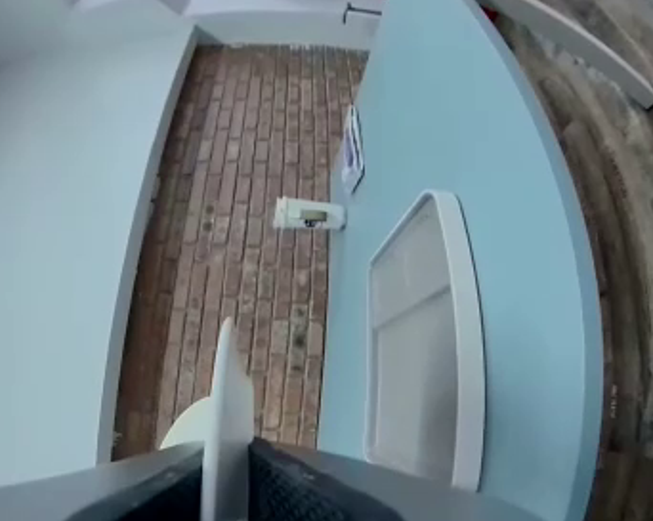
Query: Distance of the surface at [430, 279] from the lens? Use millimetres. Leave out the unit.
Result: 333
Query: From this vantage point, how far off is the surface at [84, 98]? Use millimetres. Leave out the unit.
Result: 966
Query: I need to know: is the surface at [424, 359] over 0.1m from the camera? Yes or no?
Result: Yes.
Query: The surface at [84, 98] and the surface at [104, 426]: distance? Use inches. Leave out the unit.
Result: 56.0
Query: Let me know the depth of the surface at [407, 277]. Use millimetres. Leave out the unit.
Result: 387
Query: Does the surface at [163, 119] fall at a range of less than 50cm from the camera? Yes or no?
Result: No.
